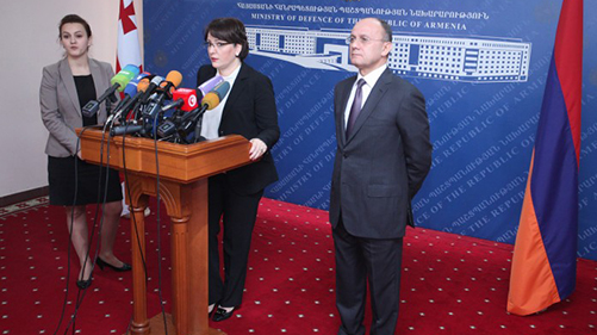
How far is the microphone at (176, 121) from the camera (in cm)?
251.8
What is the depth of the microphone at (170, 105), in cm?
251.4
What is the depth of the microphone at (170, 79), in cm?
265.3
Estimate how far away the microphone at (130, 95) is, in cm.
257.8
